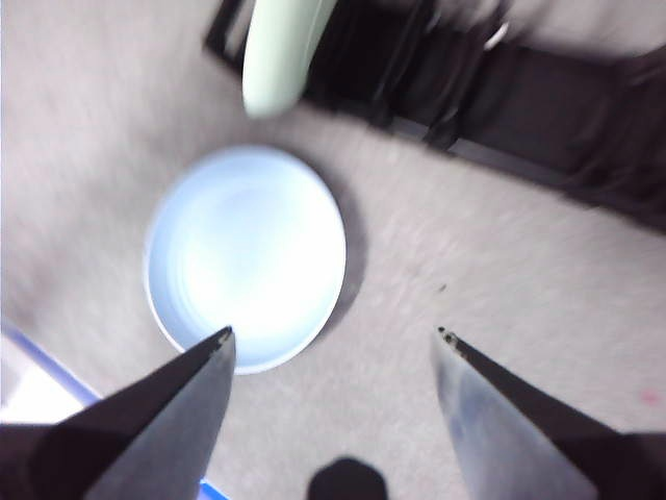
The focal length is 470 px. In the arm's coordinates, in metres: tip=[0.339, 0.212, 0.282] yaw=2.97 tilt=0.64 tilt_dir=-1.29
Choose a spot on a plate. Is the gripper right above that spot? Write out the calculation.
Plate: at (246, 250)
Where the gripper would land: (437, 342)
Offset right in the picture ≈ -0.178 m
Offset up in the picture ≈ 0.084 m
Picture right, in the arm's axes = (cos(yaw), sin(yaw)) = (cos(2.97), sin(2.97)) = (-0.985, 0.171)
Picture up, in the arm's axes = (-sin(yaw), cos(yaw)) = (-0.171, -0.985)
Move = offset right × picture right + offset up × picture up = -0.178 × (-0.985, 0.171) + 0.084 × (-0.171, -0.985) = (0.161, -0.113) m
Target = tip + move = (0.339, 0.212) + (0.161, -0.113) = (0.500, 0.099) m
Length of the move = √(0.161² + (-0.113)²) = 0.197 m
Lined up (within 0.02 m)? 0.197 ≥ 0.02, so no
